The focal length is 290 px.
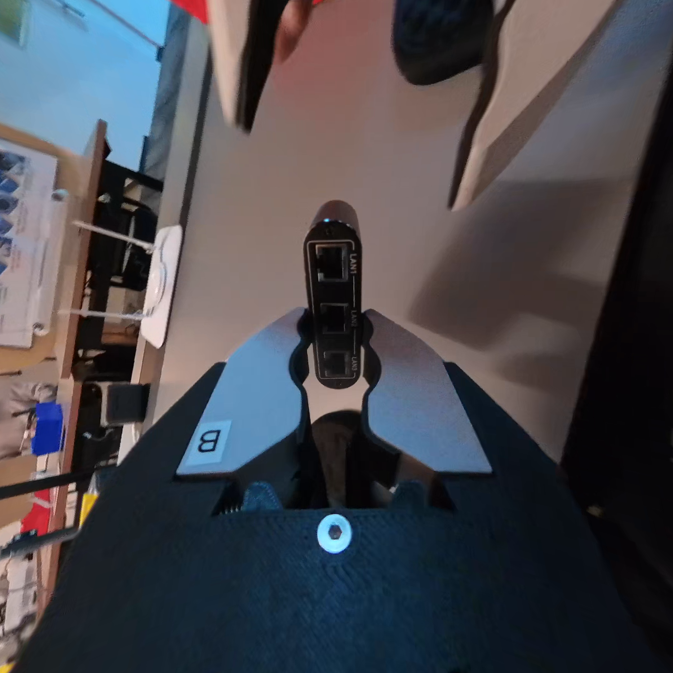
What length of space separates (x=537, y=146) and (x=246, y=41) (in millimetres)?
148

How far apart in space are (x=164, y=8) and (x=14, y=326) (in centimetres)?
551.0

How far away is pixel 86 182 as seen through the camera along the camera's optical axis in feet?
4.53

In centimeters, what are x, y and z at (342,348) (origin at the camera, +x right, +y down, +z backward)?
(0.2, 0.5, -12.5)

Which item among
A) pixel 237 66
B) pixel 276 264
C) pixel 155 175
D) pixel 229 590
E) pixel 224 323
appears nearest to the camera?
pixel 229 590

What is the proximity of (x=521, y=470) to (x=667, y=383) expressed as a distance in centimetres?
11.6

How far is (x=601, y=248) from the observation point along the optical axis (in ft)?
0.42

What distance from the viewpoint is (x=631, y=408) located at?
0.423 ft

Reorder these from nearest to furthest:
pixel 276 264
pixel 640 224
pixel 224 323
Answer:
pixel 640 224 < pixel 276 264 < pixel 224 323

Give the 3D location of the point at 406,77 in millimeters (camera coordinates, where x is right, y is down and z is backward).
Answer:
(49, -183, -203)

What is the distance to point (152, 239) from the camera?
1.70m

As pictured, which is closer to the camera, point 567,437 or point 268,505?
point 268,505

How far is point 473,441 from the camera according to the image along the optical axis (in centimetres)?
6.9

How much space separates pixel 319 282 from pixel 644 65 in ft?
0.56

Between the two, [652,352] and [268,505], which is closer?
[268,505]

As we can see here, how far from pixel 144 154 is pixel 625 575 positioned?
5302 mm

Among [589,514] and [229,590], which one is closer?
[229,590]

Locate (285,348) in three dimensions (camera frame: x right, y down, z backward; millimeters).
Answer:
(-18, 4, -99)

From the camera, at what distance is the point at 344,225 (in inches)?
3.95

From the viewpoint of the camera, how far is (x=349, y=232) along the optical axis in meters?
0.10

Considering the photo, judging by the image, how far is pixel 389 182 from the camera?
213mm

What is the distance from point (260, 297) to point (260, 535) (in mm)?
290

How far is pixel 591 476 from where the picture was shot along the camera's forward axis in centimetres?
13.7
